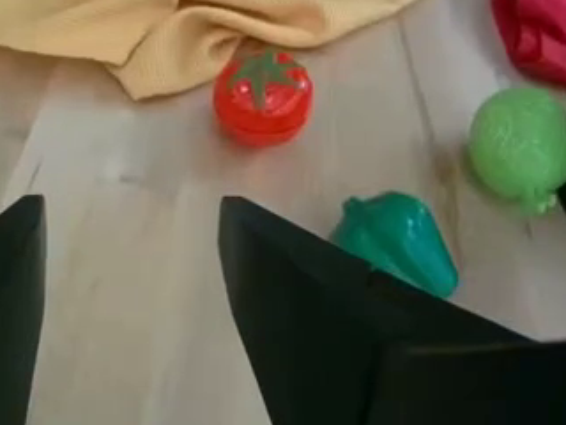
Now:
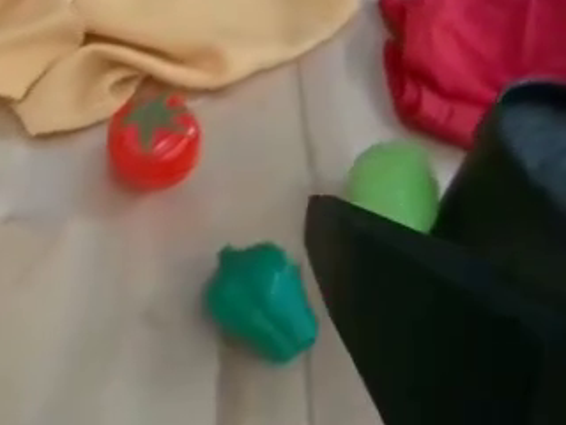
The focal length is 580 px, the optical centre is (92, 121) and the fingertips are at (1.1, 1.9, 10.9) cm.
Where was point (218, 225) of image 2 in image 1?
[336, 178]
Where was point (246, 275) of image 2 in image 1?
[377, 225]
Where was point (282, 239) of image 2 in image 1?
[407, 189]
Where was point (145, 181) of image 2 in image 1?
[258, 137]
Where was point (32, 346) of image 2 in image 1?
[159, 300]
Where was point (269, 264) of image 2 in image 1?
[403, 213]
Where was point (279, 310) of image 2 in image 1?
[416, 259]
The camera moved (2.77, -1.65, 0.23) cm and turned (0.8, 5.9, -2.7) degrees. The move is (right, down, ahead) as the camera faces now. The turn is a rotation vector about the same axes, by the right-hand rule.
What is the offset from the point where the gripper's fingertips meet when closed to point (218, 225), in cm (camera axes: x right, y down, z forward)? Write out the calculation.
Same point in image 1: (336, 178)
Lens distortion: small
Without the rotation = (336, 178) rotated by (-0.8, -5.9, 2.7) degrees = (266, 194)
Parallax in x = 266 − 218 = 48 px
Pixels from centre = 266 − 92 = 174 px
Depth = (focal length × move right − pixels from centre × move ahead) ÷ parallax = (580 × 2.77 − 174 × 0.23) ÷ 48 = (1606.6 − 40.02) ÷ 48 = 1566.58 ÷ 48 = 32.6 cm
Right of the camera = (x − centre x) × depth ÷ focal length = (218 − 92) × 32.6 ÷ 580 = 7.1 cm
Down from the camera = (y − centre y) × depth ÷ focal length = (225 − 121) × 32.6 ÷ 580 = 5.8 cm
Offset = (right, down, depth) − fingertips = (7.1, 5.8, 32.6) − (1.1, 1.9, 10.9) = (6.0, 3.9, 21.7) cm
Between the fingers? no
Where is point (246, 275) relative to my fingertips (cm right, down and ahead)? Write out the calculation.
Same point in image 1: (377, 225)
Lens distortion: small
Without the rotation = (377, 225) rotated by (-0.8, -5.9, 2.7) degrees = (302, 240)
Parallax in x = 302 − 246 = 56 px
Pixels from centre = 302 − 92 = 210 px
Depth = (focal length × move right − pixels from centre × move ahead) ÷ parallax = (580 × 2.77 − 210 × 0.23) ÷ 56 = (1606.6 − 48.3) ÷ 56 = 1558.3 ÷ 56 = 27.8 cm
Right of the camera = (x − centre x) × depth ÷ focal length = (246 − 92) × 27.8 ÷ 580 = 7.4 cm
Down from the camera = (y − centre y) × depth ÷ focal length = (275 − 121) × 27.8 ÷ 580 = 7.4 cm
Offset = (right, down, depth) − fingertips = (7.4, 7.4, 27.8) − (1.1, 1.9, 10.9) = (6.3, 5.5, 16.9) cm
Between the fingers? no
